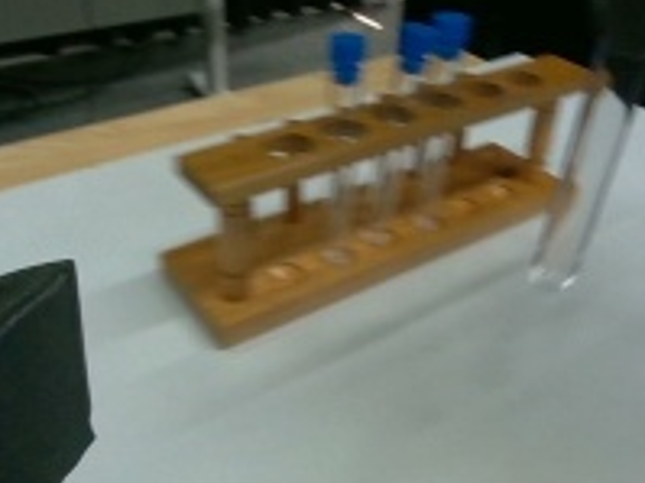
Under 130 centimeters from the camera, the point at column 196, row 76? no
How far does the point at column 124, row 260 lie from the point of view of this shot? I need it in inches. Close to 14.9 inches.
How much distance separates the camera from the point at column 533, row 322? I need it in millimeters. Somewhere near 347 millimeters.
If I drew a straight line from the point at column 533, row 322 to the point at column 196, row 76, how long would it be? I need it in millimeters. About 1882 millimeters.
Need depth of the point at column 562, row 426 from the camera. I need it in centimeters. It's 29.3 centimeters away.
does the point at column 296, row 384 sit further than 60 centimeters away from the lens no
